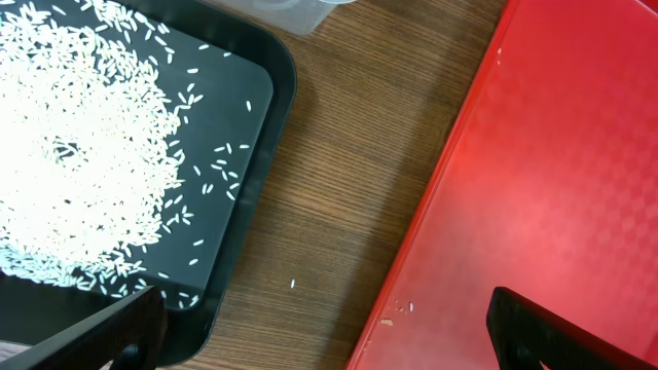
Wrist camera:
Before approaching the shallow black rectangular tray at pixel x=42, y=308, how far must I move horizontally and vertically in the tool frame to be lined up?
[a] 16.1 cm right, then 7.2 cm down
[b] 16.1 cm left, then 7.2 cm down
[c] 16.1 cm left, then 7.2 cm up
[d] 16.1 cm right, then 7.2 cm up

[b]

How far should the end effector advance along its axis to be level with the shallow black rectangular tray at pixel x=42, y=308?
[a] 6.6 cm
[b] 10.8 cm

[a]

